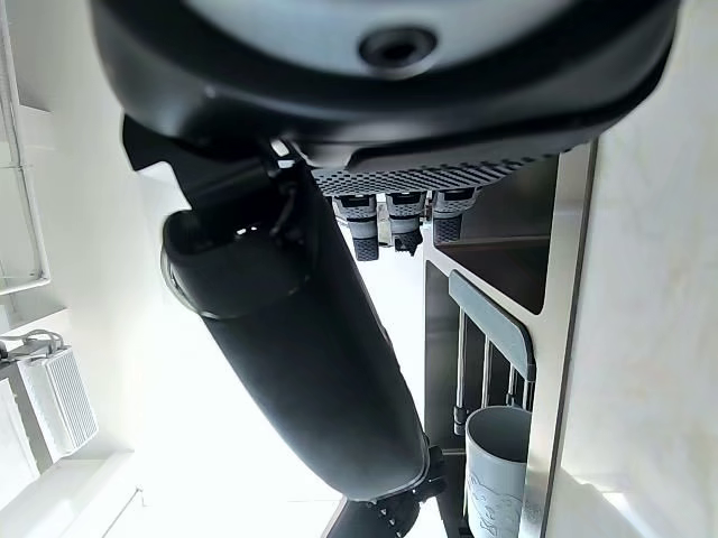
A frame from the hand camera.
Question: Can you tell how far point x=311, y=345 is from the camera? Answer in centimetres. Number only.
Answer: 6.7

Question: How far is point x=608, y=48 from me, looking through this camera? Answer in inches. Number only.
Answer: 1.7

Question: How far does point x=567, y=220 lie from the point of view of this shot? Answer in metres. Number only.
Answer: 0.178

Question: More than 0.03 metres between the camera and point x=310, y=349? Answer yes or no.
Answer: Yes

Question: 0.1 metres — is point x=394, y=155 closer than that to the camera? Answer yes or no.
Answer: Yes

